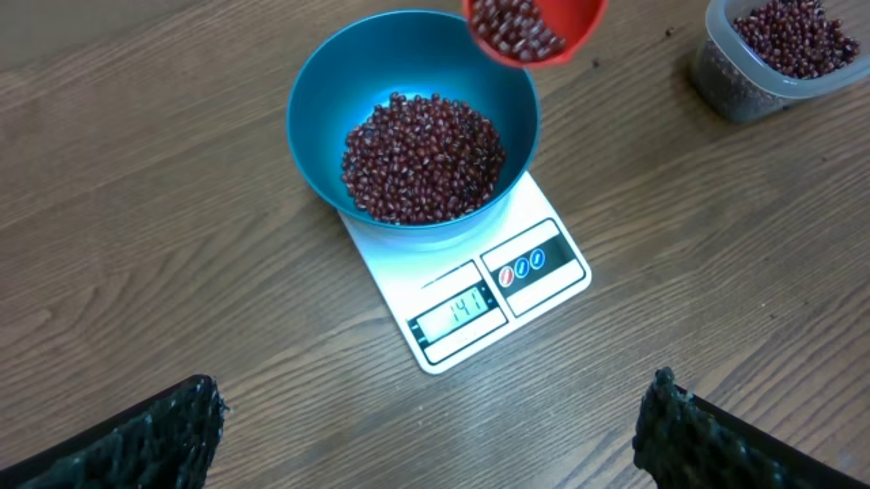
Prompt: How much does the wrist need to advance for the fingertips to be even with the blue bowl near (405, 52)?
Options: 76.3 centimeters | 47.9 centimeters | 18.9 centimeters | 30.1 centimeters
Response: 30.1 centimeters

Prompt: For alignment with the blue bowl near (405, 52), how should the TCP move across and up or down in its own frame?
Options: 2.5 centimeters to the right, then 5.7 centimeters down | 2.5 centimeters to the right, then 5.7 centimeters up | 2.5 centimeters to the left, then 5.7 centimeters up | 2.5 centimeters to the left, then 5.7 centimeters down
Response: 2.5 centimeters to the left, then 5.7 centimeters up

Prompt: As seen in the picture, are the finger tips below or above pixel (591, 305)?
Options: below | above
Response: below

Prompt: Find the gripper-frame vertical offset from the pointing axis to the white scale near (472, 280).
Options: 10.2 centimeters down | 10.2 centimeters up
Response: 10.2 centimeters down

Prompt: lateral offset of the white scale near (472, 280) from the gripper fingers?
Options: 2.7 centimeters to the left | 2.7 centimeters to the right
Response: 2.7 centimeters to the right

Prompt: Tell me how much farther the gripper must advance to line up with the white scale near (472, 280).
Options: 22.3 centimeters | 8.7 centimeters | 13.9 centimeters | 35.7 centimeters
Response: 22.3 centimeters

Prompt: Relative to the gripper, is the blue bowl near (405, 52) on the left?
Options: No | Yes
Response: Yes

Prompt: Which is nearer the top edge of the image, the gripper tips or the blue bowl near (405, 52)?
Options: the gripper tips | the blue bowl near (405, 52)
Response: the blue bowl near (405, 52)

